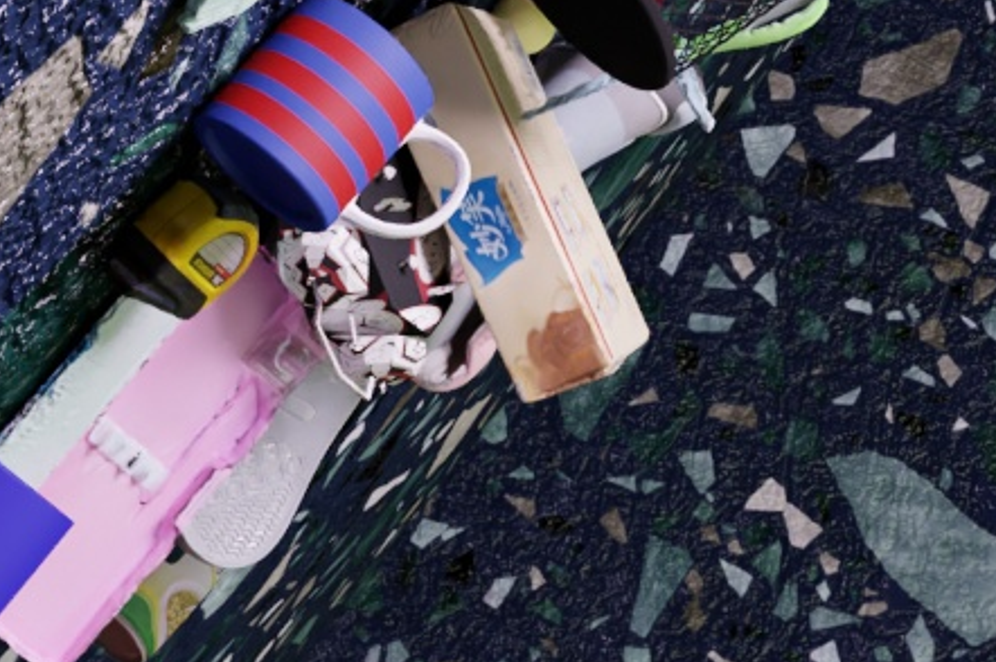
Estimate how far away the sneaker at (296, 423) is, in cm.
114.4
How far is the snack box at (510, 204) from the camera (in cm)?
112.8
